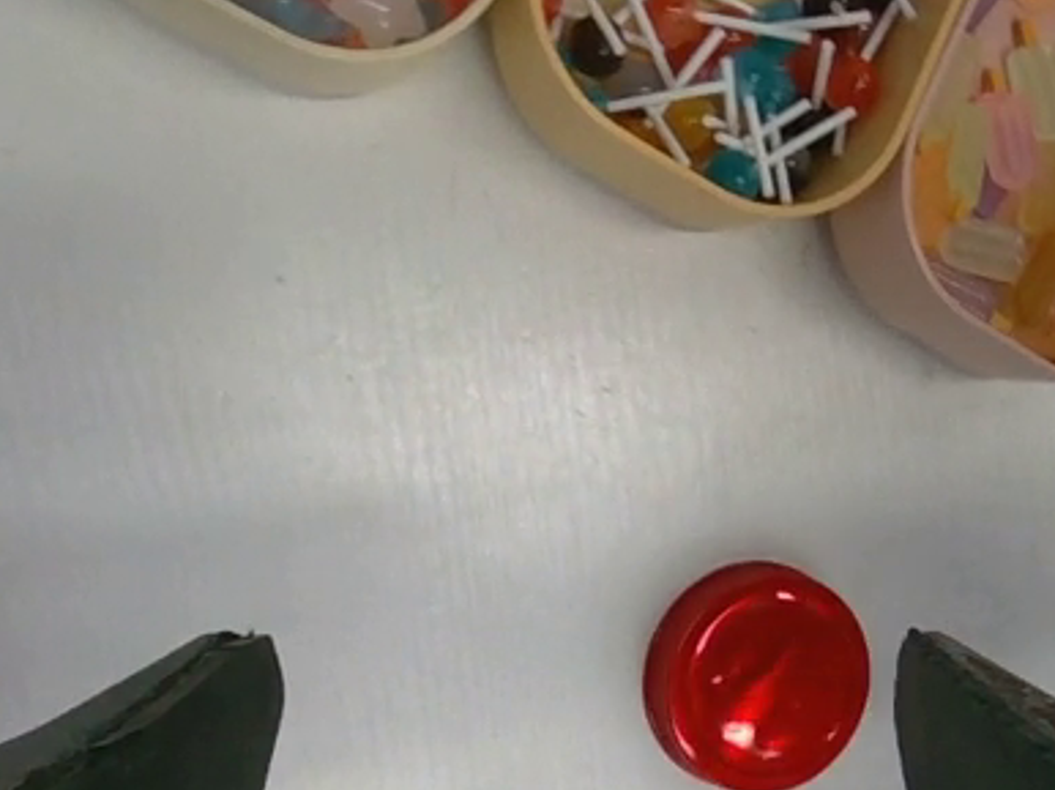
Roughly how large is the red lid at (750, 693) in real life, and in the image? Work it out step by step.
Physical size ≈ 6.1 cm
Endpoints: (707, 780), (808, 577)
Apparent size = √((808 − 707)² + (780 − 577)²) = 227 px
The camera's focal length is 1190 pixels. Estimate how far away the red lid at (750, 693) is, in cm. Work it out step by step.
Depth = focal length × physical size / apparent size = 1190 × 6.1 / 227 = 32.0 cm
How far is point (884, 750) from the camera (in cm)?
35.2
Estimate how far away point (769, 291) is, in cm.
32.6
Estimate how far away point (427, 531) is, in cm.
30.1
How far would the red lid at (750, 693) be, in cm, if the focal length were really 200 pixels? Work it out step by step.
Depth = focal length × physical size / apparent size = 200 × 6.1 / 227 = 5.4 cm
